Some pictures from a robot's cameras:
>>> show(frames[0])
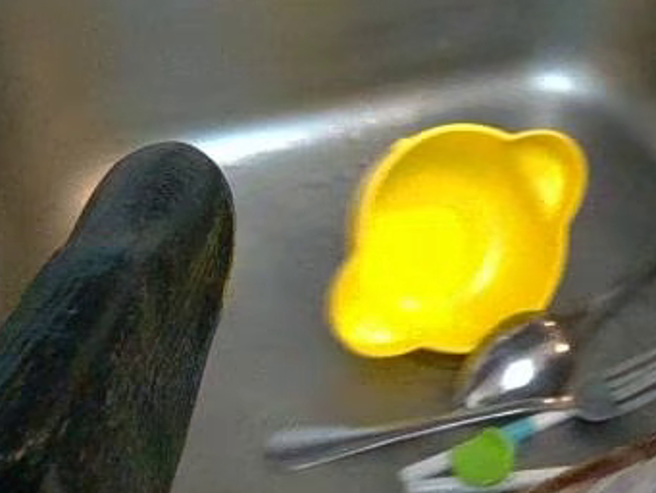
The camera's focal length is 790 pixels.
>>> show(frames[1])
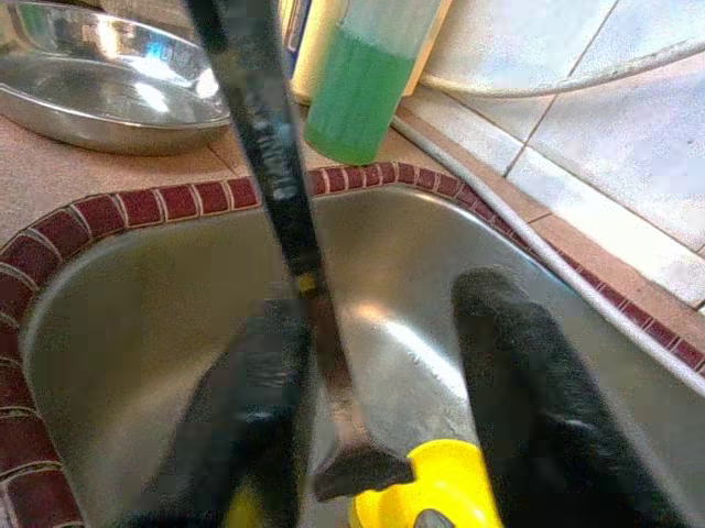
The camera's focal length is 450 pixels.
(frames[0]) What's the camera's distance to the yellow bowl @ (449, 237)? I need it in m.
About 0.384m
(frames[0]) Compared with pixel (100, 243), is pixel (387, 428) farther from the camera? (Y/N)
Y
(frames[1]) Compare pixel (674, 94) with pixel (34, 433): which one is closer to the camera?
Pixel (34, 433)
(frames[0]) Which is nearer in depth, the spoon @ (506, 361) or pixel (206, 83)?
The spoon @ (506, 361)
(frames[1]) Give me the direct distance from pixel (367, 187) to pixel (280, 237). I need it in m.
About 0.274m
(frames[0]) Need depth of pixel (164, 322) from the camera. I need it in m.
About 0.081m
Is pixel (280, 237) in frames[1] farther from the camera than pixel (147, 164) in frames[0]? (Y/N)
N
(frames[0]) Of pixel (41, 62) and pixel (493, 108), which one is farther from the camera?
Pixel (493, 108)
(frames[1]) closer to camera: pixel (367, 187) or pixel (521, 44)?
Pixel (367, 187)
